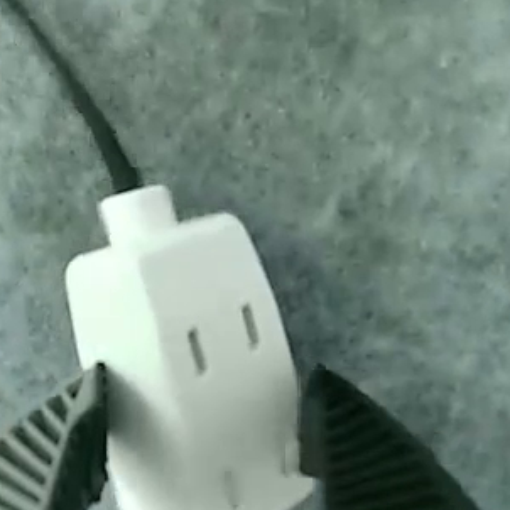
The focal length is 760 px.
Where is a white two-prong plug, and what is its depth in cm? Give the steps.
Location: (174, 308)
Edges: (109, 392), (288, 345)
Size in pixels = √((288 - 109)² + (392 - 345)²) = 185 px
Physical size ≈ 2.9 cm
Depth = focal length · physical size / size in pixels = 760 · 2.9 / 185 = 11.9 cm
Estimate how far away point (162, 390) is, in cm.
11.1
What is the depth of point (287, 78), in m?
0.133
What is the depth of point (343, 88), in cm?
13.3
